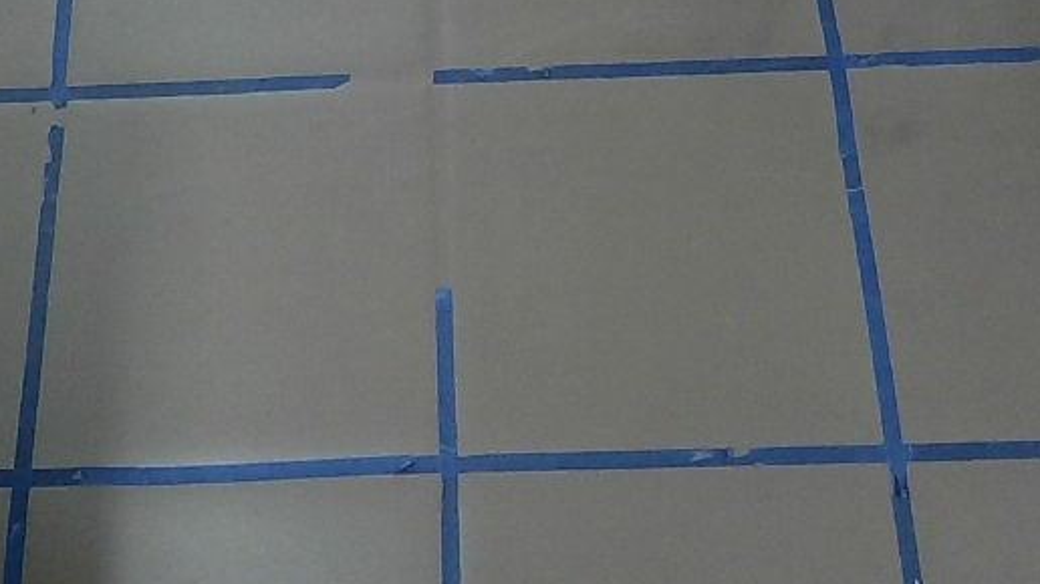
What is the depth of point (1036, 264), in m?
0.814
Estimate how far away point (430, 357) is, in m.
0.807
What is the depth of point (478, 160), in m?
0.862
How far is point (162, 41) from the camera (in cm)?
90.6
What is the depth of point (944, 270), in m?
0.817
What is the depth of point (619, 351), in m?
0.806
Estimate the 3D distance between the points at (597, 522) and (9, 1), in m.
0.494
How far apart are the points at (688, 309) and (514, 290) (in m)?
0.100
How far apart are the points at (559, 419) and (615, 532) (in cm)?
6.8
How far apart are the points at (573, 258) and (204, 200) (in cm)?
22.6
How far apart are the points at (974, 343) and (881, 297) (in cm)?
5.6
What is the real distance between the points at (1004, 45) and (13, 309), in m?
0.624
